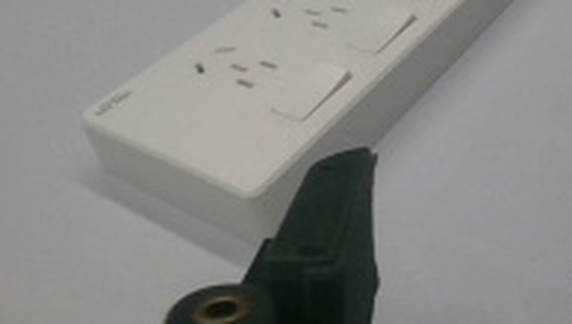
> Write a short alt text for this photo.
A dark gripper finger is in front of a white power strip with rocker switches on a pale surface.
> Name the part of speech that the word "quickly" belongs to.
Adverb
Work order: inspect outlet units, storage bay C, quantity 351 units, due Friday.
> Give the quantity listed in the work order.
The work order lists a quantity of 351 units.
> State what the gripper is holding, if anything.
The gripper does not appear to be holding anything.
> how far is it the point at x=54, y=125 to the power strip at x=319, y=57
118 millimeters
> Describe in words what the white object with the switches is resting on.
It is resting on a plain, pale gray surface.
